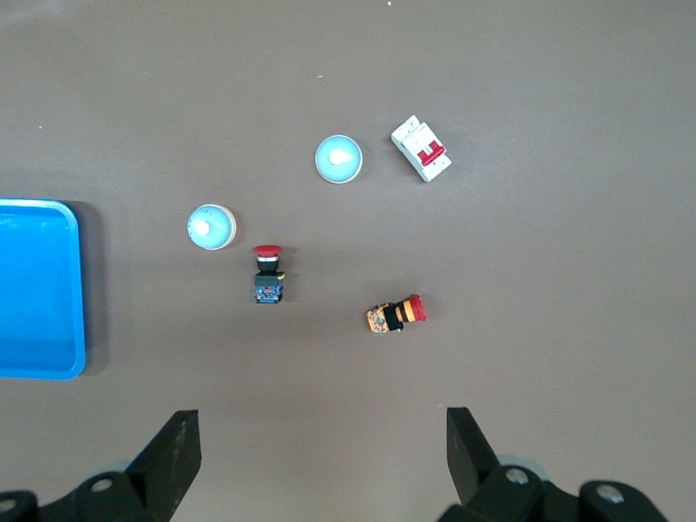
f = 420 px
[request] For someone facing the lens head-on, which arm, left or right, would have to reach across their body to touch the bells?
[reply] left
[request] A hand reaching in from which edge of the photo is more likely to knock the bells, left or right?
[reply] left
